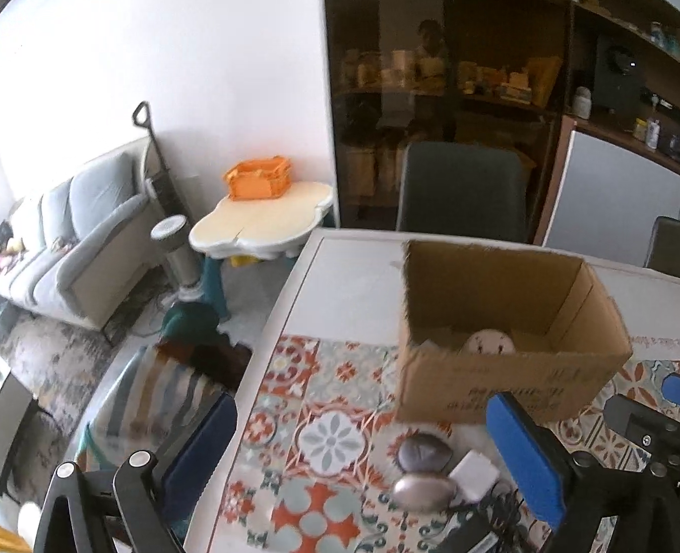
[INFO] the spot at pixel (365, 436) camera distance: 31.0 centimeters.
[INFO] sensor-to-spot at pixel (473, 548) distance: 17.5 centimeters.
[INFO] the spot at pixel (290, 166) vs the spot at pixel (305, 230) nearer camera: The spot at pixel (305, 230).
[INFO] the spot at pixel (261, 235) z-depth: 114.5 centimeters.
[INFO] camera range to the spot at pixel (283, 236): 112.7 centimeters.
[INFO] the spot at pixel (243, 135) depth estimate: 144.8 centimeters.
